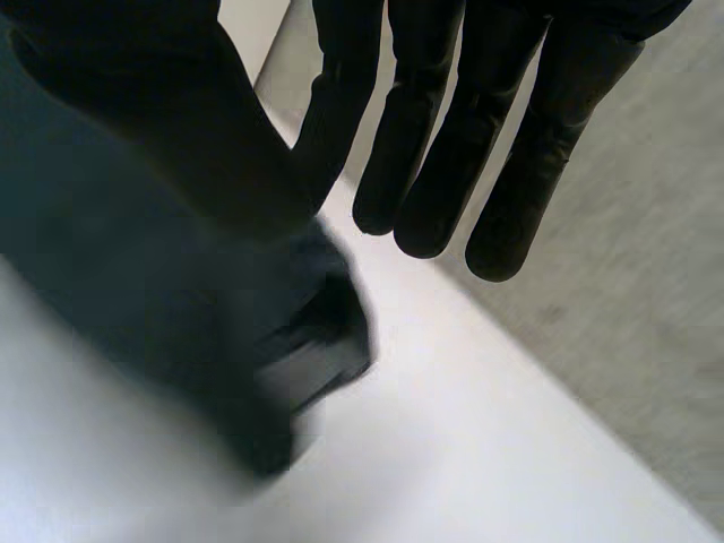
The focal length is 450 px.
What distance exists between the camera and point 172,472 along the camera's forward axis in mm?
263

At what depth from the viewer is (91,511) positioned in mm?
227

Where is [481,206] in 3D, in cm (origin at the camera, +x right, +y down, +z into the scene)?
(19.8, -9.9, 71.6)

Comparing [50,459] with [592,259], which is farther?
[592,259]

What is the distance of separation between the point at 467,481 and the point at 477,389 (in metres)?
0.146

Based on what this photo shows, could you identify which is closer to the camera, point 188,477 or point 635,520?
point 188,477

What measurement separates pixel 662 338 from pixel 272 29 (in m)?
0.895

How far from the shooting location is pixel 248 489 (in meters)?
0.278

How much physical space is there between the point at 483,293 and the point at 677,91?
0.369 meters

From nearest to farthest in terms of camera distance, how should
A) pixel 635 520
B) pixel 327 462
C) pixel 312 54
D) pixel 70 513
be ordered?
pixel 70 513 → pixel 327 462 → pixel 635 520 → pixel 312 54

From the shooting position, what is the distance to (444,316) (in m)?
0.626

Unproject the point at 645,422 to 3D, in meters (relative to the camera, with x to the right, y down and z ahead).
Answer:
(0.390, 0.210, 0.599)

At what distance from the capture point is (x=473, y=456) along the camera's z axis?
413 mm

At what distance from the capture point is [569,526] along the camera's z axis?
41.3 cm

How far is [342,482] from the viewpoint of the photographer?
0.316 metres

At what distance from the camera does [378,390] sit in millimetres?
416

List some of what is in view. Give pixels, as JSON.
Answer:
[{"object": "dark cloth", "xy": [137, 294]}]

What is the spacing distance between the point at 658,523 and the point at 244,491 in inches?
19.78
